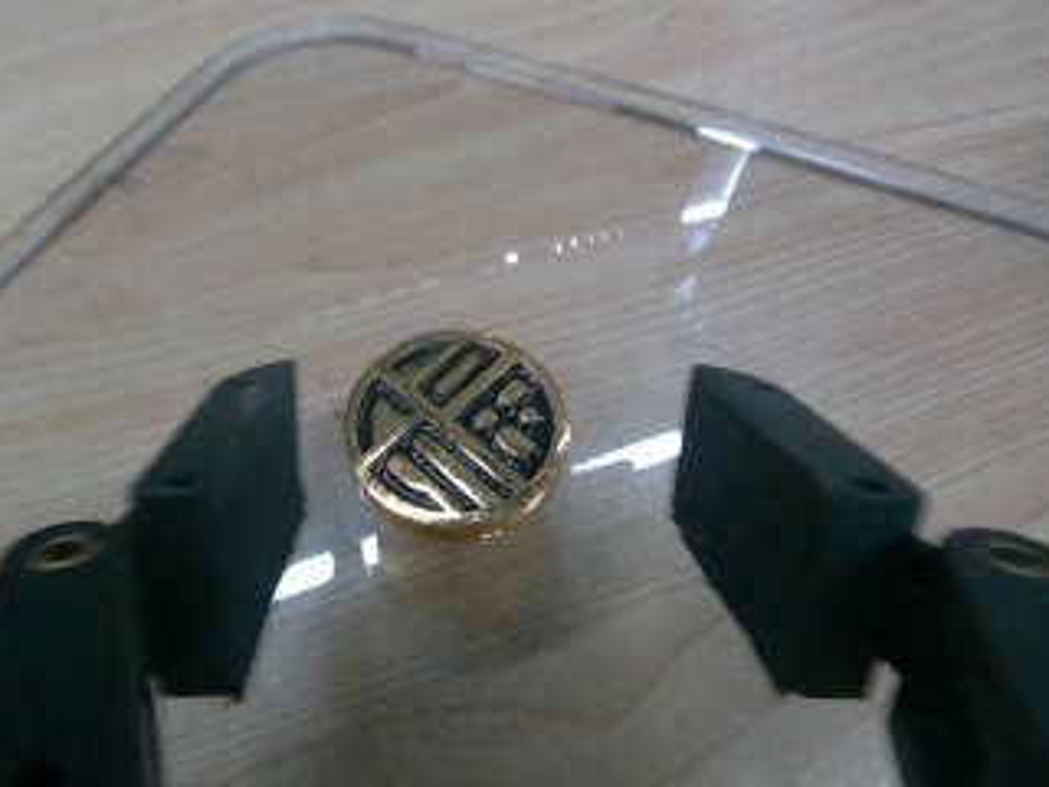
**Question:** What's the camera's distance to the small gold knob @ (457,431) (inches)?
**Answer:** 4.0 inches

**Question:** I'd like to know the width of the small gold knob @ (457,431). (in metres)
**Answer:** 0.032 metres

